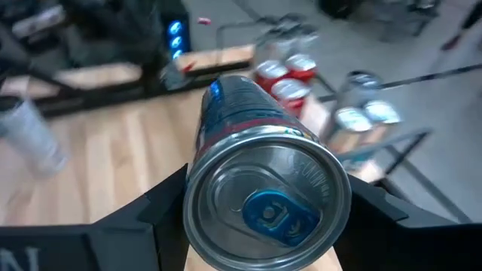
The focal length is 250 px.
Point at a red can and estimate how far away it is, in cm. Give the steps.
Location: (300, 63)
Endpoints: (288, 68), (315, 68)
Apparent span = 315 − 288 = 27 px
Physical span ≈ 5.6 cm
Depth = focal length × physical span ÷ apparent span = 250 × 5.6 ÷ 27 = 51.9 cm
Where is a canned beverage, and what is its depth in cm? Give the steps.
Location: (266, 199)
Endpoints: (192, 166), (350, 194)
Apparent span = √((350 − 192)² + (194 − 166)²) = 160 px
Physical span ≈ 5.0 cm
Depth = focal length × physical span ÷ apparent span = 250 × 5.0 ÷ 160 = 7.8 cm
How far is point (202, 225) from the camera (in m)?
0.075
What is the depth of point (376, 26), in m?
3.157
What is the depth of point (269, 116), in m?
0.082
